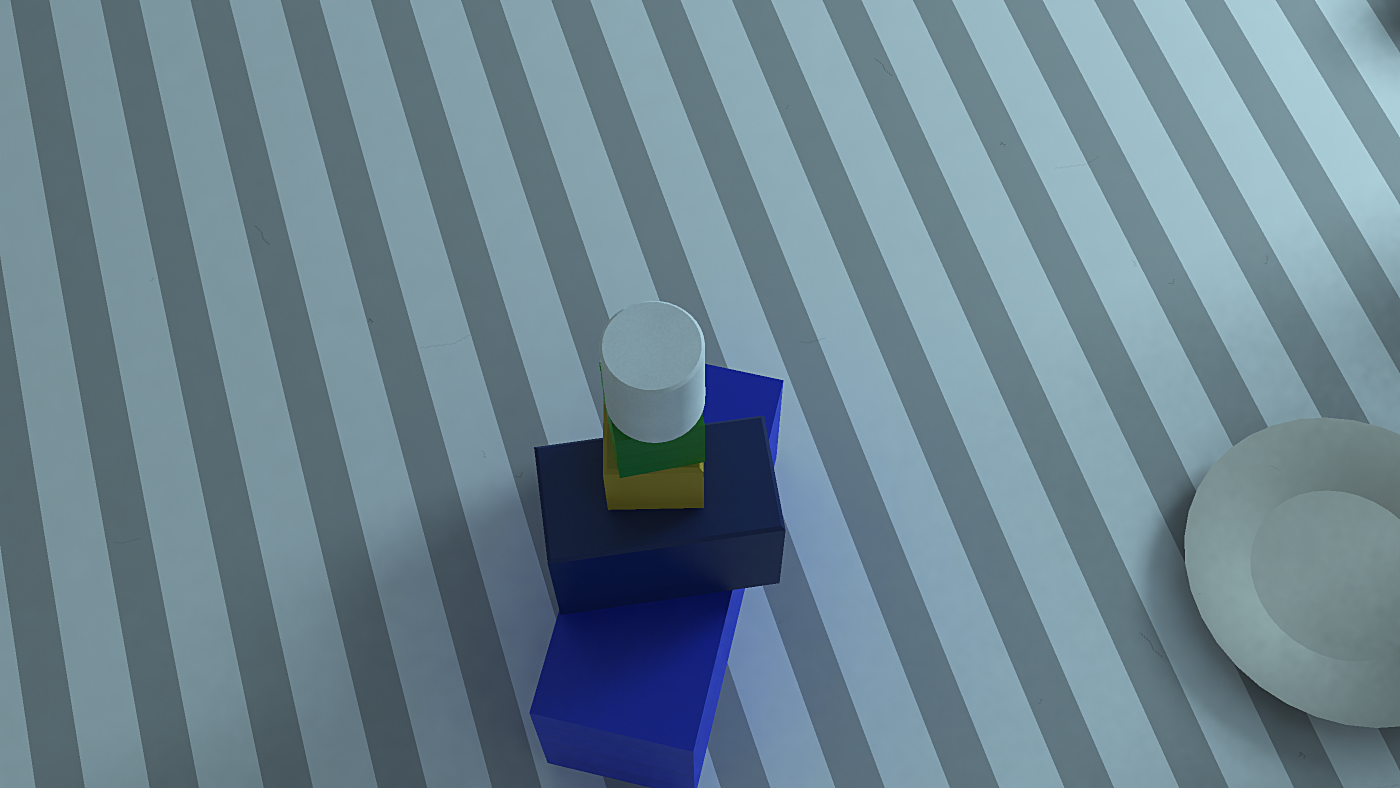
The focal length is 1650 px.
Quick one: depth of the cylinder @ (653,371)? In cm, please.
50.3 centimetres.

please estimate depth for point (618,760)
In cm, please.
65.5 centimetres.

From the block @ (662,540), how far is point (1327,544)? In cm, please.
32.3 centimetres.

How far back from the lens is the block @ (662,540)? In cm, please.
58.7 centimetres.

How far does the camera sit from point (1239,562)? In cm, please.
72.0 centimetres.

